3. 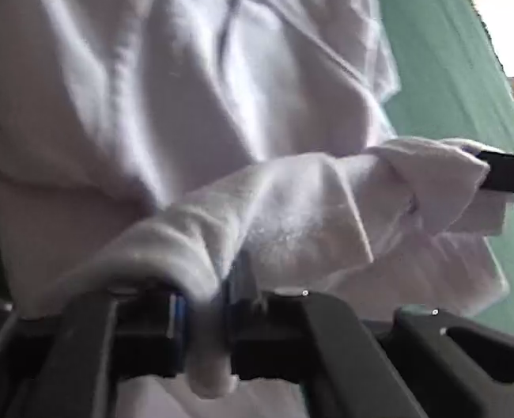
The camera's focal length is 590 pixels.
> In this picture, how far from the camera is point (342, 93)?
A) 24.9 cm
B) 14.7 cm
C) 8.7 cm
A
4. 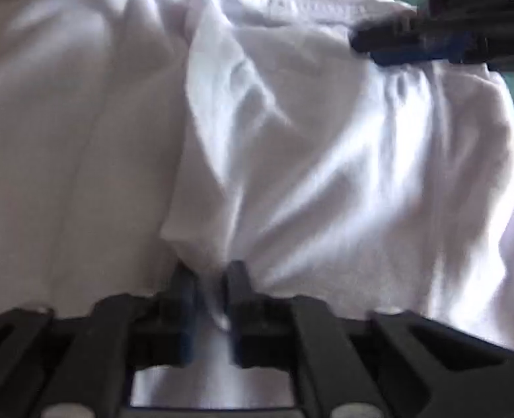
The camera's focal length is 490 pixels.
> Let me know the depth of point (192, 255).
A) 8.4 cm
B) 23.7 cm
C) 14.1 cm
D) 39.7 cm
C
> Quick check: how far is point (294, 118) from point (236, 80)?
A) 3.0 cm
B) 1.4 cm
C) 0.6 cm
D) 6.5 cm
A
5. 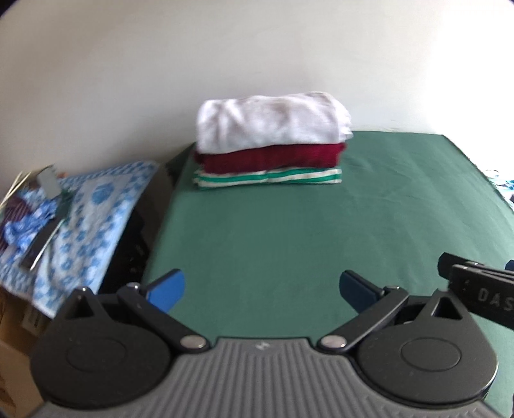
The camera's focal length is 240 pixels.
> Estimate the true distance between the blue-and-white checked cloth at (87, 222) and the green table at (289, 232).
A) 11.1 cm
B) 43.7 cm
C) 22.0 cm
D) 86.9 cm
B
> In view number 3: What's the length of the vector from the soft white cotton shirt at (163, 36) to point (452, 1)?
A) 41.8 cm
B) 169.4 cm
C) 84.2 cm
A
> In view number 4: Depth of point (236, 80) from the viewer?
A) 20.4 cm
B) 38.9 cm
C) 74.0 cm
A
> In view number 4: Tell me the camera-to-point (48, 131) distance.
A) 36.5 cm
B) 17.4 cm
B
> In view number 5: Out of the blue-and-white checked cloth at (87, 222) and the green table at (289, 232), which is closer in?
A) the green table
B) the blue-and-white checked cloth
A
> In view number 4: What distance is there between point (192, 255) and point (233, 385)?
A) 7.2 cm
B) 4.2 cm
B
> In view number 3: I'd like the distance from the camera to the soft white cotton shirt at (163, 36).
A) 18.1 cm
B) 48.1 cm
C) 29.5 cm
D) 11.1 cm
A
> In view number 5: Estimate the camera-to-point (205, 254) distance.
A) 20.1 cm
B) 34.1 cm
B
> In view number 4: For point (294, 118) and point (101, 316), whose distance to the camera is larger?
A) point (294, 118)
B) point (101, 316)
A
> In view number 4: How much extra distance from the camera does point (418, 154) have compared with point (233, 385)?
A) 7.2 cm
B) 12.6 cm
A
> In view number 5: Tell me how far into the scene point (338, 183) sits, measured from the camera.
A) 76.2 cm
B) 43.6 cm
B
